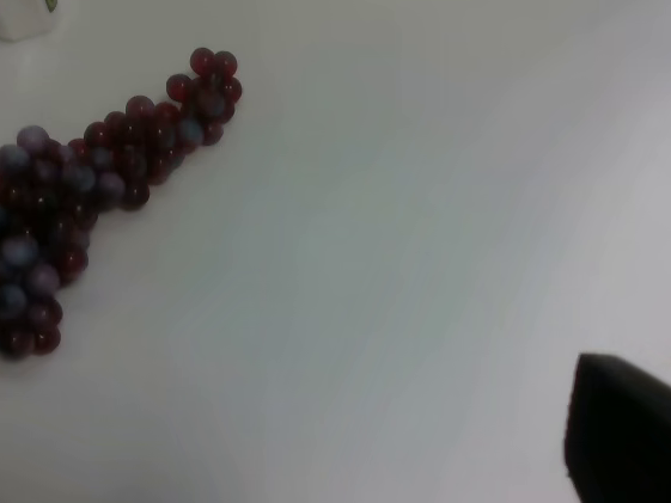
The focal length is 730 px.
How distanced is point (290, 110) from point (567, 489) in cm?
29.6

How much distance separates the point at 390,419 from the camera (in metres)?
0.376

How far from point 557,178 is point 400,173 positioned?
100 mm

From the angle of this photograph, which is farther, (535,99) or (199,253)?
(535,99)

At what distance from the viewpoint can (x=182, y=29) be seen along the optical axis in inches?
21.84

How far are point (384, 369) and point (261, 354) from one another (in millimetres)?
67

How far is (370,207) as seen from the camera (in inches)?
17.99

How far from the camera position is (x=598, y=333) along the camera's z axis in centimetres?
40.8

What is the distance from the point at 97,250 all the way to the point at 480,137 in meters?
0.256

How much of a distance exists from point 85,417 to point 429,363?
0.181 meters

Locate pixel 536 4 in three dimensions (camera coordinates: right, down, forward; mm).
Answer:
(155, -191, 576)

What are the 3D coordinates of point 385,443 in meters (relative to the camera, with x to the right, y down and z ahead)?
(0.025, 0.097, 0.369)

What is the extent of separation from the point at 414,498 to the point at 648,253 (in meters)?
0.207

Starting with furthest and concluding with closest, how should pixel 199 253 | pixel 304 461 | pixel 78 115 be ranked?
pixel 78 115
pixel 199 253
pixel 304 461

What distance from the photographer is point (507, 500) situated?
0.354 meters

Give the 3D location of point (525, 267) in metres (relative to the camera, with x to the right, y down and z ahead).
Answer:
(0.111, 0.009, 0.433)

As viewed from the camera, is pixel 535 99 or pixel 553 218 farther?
pixel 535 99

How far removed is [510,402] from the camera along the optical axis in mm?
383

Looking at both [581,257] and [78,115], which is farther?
[78,115]

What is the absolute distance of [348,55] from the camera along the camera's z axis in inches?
21.23

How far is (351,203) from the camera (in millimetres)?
459

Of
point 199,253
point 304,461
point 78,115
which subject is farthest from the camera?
point 78,115

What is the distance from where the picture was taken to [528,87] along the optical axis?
522mm
